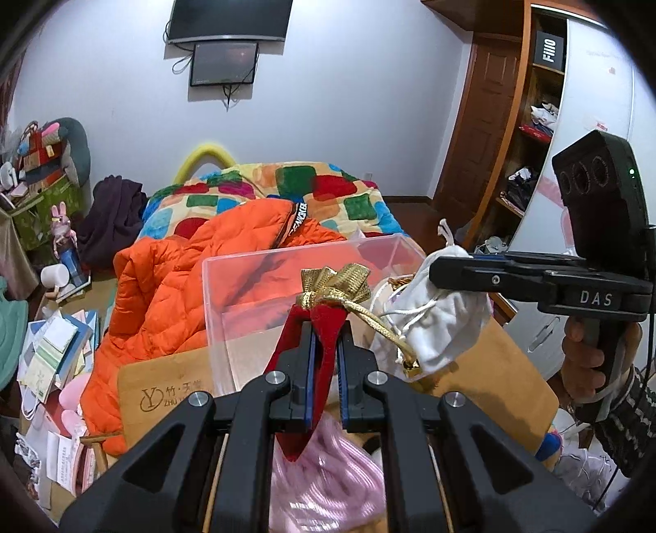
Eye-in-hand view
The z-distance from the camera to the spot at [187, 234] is 22.9 inches.
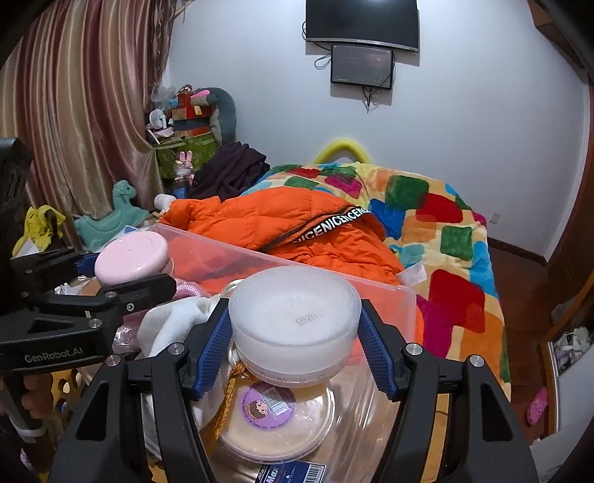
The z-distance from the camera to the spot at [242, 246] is 10.9 inches.
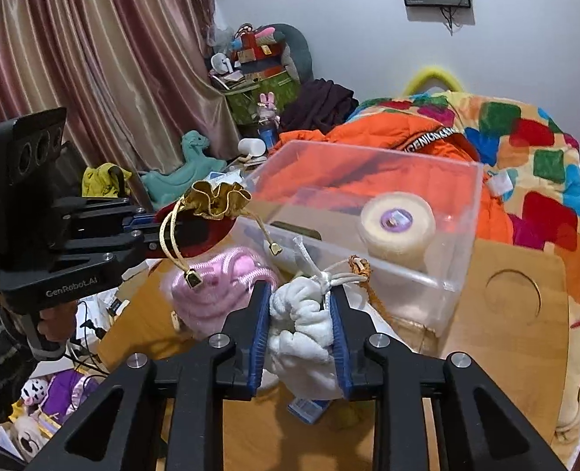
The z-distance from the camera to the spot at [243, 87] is 63.9 inches.
